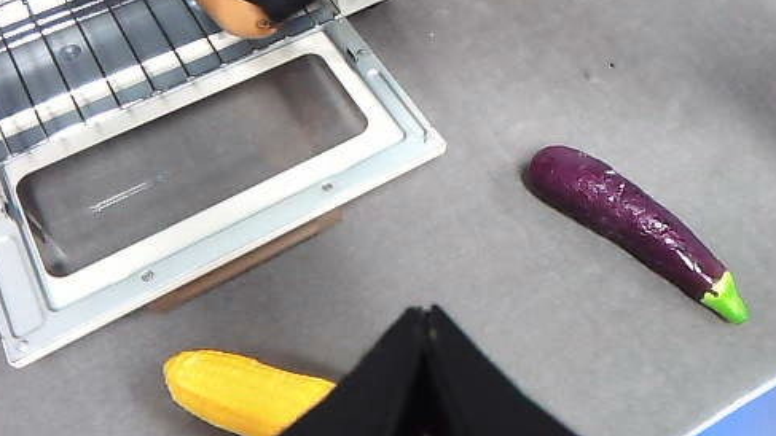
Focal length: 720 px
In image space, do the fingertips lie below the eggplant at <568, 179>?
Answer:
yes
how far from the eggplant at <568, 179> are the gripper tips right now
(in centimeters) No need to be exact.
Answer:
39 centimeters
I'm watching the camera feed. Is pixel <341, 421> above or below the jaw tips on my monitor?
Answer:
below
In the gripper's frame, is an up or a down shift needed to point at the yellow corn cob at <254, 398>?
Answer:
down
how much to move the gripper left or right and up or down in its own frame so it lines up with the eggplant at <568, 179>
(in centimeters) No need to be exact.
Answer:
10 centimeters right; 10 centimeters down
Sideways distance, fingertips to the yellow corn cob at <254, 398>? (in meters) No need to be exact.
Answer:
0.10 meters left
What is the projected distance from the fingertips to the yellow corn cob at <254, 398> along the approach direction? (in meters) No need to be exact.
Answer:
0.23 meters
